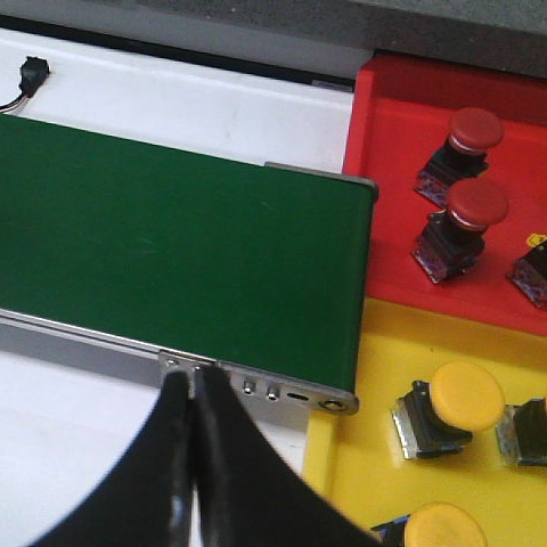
Can you tell how far the red button at [476, 199] is from the camera?
a) 36.1 cm
b) 5.0 cm
c) 9.6 cm
d) 18.7 cm
=> a
The yellow tray at [356, 466]: left or right of the hand?
a) left
b) right
=> b
What is the depth gap between the gripper fingertips and the yellow button at [466, 396], along the approach direction only?
a) 1.7 cm
b) 3.6 cm
c) 15.3 cm
d) 7.4 cm
=> c
depth from camera for the yellow tray at [356, 466]
a) 55.8 cm
b) 34.7 cm
=> b
In the camera's picture, would you move the gripper up or down to point at the yellow tray at [356, 466]?
a) up
b) down
=> b
